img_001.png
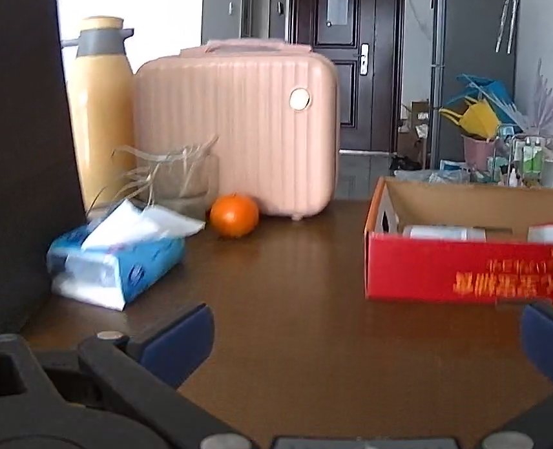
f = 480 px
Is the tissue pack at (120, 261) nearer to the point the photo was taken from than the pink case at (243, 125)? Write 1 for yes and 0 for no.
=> 1
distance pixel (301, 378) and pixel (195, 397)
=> 8.2 cm
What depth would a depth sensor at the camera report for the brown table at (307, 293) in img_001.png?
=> 49.3 cm
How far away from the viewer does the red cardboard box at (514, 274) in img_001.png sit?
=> 42.4 cm
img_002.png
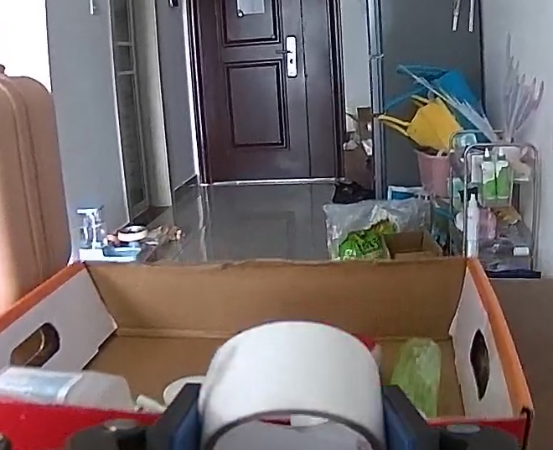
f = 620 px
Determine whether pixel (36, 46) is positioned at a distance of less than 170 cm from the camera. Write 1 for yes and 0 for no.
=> 0
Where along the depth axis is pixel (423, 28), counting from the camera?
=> 287.7 cm
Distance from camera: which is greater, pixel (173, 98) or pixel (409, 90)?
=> pixel (173, 98)
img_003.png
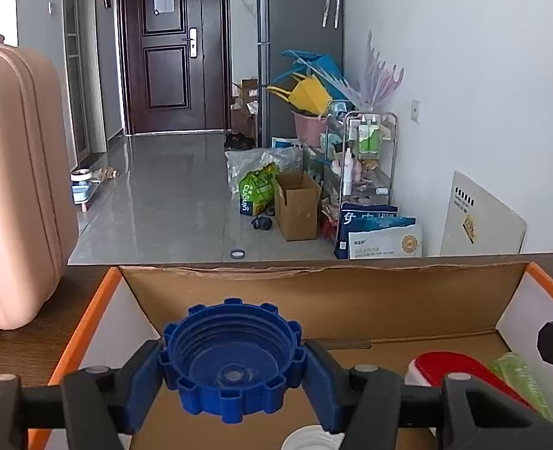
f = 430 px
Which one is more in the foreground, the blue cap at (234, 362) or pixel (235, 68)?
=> the blue cap at (234, 362)
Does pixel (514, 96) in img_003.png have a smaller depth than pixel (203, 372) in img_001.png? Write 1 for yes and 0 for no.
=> 0
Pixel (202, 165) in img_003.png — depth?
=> 343.7 cm
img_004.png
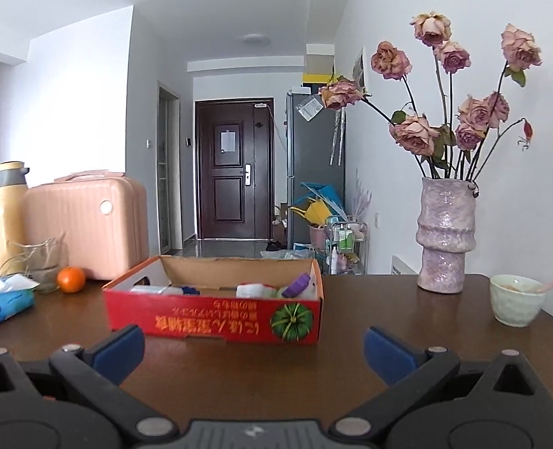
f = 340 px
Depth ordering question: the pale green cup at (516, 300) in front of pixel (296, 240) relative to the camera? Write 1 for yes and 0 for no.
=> 1
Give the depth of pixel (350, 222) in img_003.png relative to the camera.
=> 180.9 cm
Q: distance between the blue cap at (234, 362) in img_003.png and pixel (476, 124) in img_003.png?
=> 129.9 cm
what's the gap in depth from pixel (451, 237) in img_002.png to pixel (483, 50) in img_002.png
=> 54.7 cm
